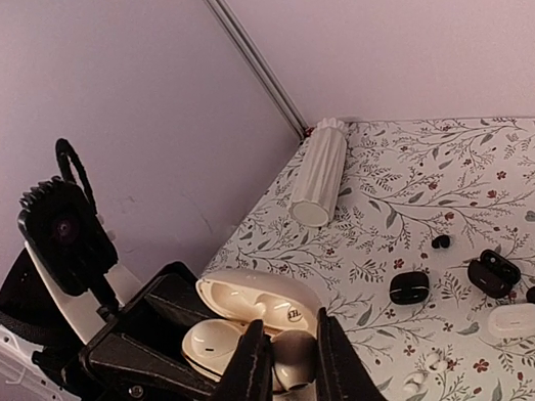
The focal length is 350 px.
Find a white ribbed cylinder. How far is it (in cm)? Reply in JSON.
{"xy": [315, 190], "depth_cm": 59.0}
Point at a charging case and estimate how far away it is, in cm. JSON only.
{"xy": [516, 319], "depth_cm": 29.3}
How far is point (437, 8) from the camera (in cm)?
49.9
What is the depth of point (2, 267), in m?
0.480
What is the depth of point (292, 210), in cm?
60.6
